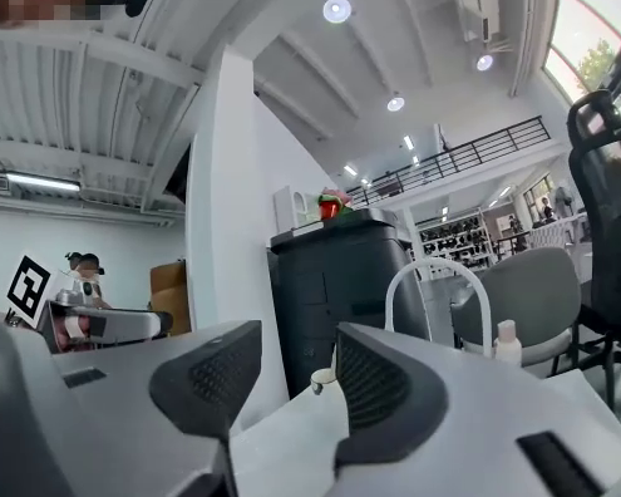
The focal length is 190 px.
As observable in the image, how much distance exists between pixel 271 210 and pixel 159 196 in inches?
83.26

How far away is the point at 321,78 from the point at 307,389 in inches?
232.91

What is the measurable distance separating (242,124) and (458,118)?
6.394 m

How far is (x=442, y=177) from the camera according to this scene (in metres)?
4.519

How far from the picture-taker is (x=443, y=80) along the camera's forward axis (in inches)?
139.23

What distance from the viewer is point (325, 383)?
42.7 centimetres

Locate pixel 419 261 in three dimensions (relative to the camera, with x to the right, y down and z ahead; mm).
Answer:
(214, 29, 347)

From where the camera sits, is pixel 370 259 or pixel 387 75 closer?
pixel 370 259

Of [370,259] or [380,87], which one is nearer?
[370,259]

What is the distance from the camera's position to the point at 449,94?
145.98 inches

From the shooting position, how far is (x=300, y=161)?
9.935ft

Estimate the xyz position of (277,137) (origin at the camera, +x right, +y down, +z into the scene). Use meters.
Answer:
(-0.515, -1.769, 2.691)

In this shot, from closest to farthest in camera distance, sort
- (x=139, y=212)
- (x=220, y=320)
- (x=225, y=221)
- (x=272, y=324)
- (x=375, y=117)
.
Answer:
1. (x=220, y=320)
2. (x=225, y=221)
3. (x=272, y=324)
4. (x=139, y=212)
5. (x=375, y=117)

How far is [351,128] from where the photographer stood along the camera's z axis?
5.570 metres

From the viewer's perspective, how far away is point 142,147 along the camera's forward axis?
5.760 feet

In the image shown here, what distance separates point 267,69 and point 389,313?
544.3 cm

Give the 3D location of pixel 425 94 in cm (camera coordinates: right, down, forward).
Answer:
(344.1, -435.3, 400.2)

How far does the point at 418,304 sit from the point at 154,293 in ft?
6.017

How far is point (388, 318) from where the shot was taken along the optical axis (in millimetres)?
405

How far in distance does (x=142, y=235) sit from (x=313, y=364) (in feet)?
13.449

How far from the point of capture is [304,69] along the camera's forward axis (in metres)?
3.537

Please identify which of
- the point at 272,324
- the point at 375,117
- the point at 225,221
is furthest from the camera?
the point at 375,117
